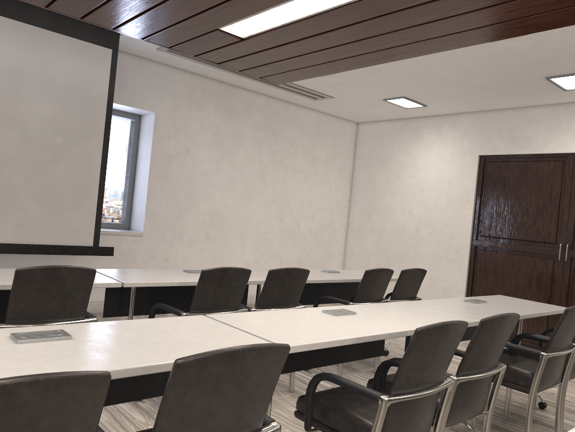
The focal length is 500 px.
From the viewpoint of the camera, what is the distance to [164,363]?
1.58 meters

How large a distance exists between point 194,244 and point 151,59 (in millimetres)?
2273

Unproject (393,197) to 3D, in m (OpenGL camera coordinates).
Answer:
(1.62, 0.28, -7.59)

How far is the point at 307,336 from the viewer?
6.96 feet

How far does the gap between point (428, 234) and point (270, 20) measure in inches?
188

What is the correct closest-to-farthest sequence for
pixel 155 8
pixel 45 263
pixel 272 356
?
pixel 272 356 < pixel 155 8 < pixel 45 263

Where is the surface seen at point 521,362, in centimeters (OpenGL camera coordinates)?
(150, -94, -319)

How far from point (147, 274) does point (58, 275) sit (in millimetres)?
1087

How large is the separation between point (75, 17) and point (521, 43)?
351 cm

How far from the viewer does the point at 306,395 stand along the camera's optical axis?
2.15m

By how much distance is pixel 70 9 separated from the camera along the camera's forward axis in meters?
3.20

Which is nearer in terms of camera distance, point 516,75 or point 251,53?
point 251,53

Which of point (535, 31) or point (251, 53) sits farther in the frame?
point (251, 53)

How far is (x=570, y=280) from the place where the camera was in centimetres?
575

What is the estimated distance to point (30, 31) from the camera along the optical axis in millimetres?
4367

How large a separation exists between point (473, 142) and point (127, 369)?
20.2 ft

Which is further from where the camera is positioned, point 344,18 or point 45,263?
point 45,263

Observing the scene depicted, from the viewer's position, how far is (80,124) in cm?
470

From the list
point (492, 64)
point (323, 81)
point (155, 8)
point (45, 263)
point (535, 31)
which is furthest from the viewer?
point (323, 81)

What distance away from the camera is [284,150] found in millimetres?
7230

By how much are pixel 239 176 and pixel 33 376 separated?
5.85m

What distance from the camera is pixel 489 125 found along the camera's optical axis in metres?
6.54

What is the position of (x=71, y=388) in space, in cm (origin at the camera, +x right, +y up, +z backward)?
(-43, -35, -100)
